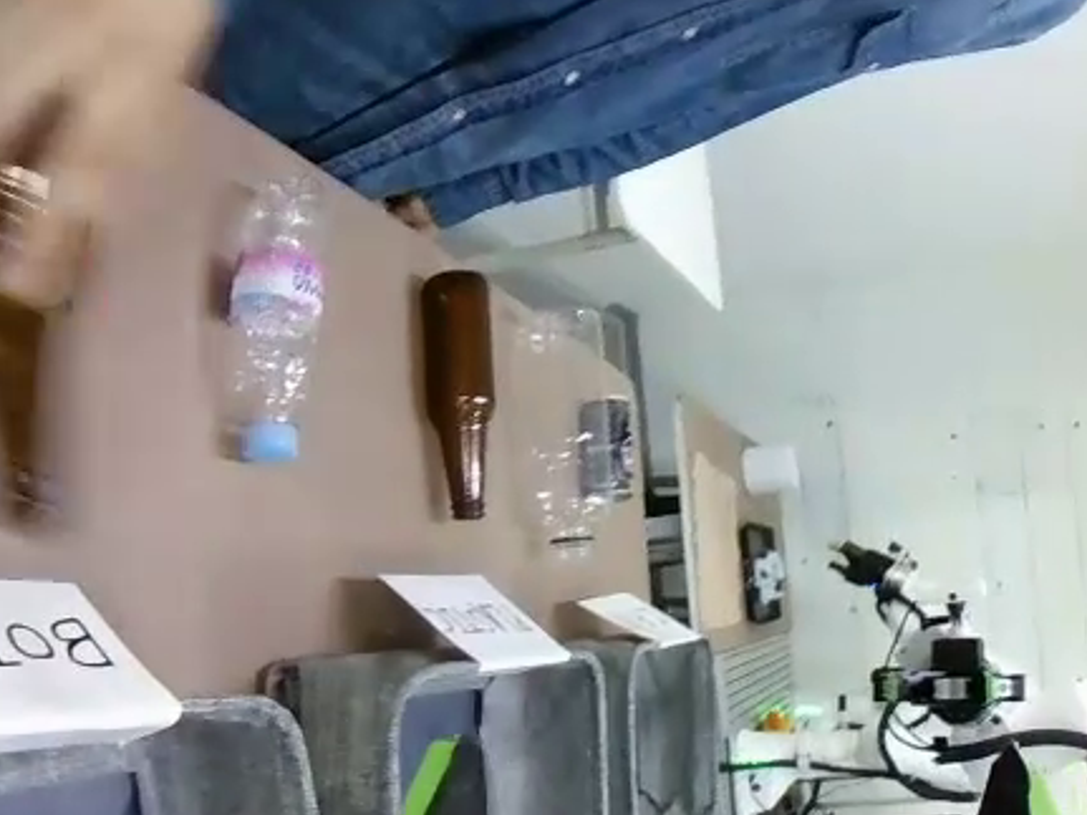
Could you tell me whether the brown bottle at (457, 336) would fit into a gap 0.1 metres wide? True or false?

True

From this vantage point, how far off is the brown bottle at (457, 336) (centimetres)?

About 68.4 centimetres

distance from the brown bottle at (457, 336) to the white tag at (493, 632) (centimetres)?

About 23.9 centimetres

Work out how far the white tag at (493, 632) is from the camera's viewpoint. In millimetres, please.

About 600 millimetres

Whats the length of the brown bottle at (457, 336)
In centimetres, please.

About 19.6 centimetres

